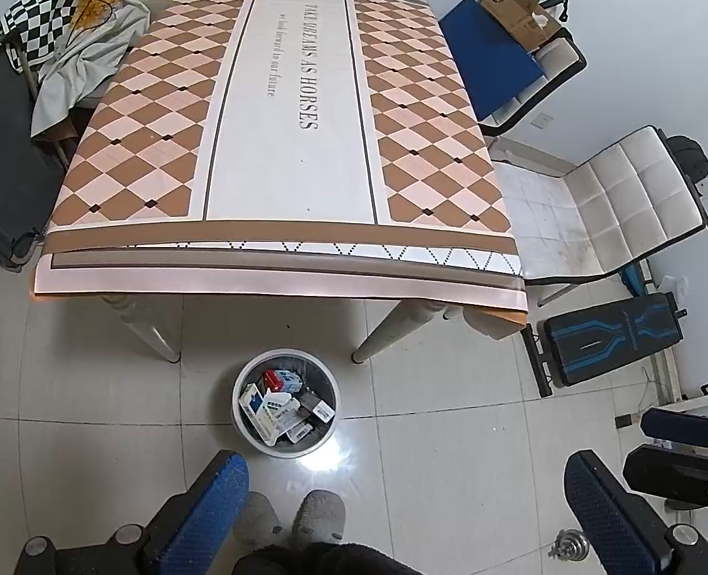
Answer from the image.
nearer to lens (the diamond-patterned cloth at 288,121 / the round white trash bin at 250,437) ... The diamond-patterned cloth
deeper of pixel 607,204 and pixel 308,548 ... Pixel 607,204
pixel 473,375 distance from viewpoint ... 127 cm
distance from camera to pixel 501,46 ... 105 cm
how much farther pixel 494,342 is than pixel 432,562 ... 39 cm
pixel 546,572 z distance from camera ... 102 cm
